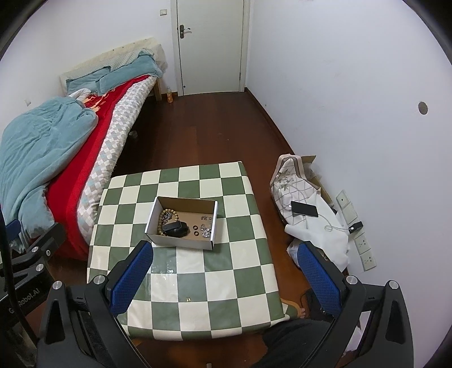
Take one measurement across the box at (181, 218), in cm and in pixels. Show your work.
Real size: about 13.8 cm
Endpoints: (179, 246), (183, 198)
Size in pixels = sqrt((183 - 179)^2 + (246 - 198)^2) = 48 px
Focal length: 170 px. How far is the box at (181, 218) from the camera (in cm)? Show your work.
Depth = focal length * real size / size in pixels = 170 * 13.8 / 48 = 48.9 cm
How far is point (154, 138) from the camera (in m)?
1.51
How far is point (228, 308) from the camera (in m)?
0.37
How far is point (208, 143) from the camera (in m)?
1.46
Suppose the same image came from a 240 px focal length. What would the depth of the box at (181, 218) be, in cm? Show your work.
Depth = focal length * real size / size in pixels = 240 * 13.8 / 48 = 69.0 cm
